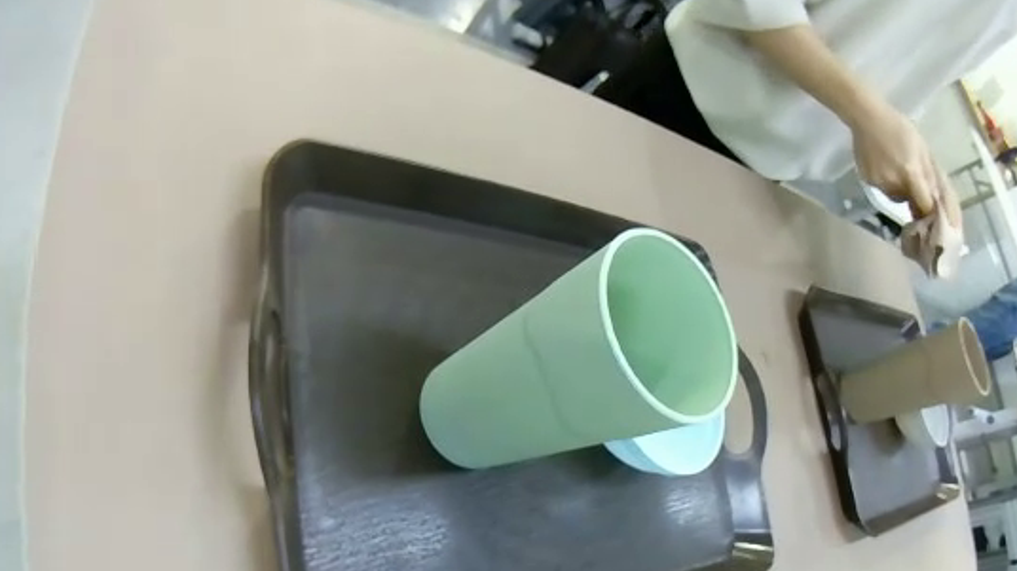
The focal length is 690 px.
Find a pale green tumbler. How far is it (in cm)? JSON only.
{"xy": [647, 300], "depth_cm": 33.0}
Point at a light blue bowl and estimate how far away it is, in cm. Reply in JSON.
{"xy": [678, 452], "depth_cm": 43.0}
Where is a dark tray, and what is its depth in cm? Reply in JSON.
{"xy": [395, 258], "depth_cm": 39.0}
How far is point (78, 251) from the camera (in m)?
0.262
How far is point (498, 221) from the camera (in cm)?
45.0
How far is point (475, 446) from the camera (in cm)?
34.8
